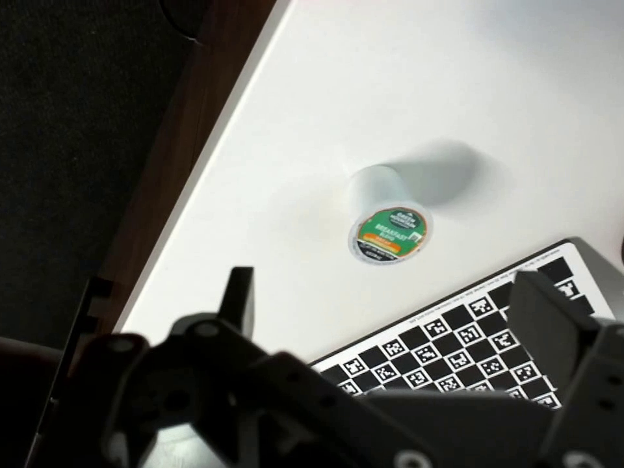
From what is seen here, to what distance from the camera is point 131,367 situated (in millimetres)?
98

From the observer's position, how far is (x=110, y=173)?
1282 millimetres

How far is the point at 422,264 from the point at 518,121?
0.122m

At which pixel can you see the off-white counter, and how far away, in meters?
[288,175], 0.297 meters

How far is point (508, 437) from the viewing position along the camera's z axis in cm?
8.6

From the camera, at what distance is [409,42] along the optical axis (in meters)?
0.250

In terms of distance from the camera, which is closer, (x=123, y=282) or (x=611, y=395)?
(x=611, y=395)

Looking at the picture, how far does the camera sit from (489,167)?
1.016 feet

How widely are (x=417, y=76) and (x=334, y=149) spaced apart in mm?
61

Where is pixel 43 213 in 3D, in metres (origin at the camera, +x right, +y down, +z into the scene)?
(-0.780, -0.059, 1.351)

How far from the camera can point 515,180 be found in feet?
1.047

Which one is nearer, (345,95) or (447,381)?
(345,95)

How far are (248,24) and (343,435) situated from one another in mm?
370

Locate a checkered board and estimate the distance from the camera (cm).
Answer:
[444,354], 40.4 cm

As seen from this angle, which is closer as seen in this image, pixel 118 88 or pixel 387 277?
pixel 387 277

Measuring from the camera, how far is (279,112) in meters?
0.267

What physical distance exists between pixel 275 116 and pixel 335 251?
0.116m

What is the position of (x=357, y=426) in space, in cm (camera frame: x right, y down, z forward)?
(0.7, 3.1, 7.6)

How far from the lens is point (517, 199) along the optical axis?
0.330 metres

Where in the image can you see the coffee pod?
(392, 234)
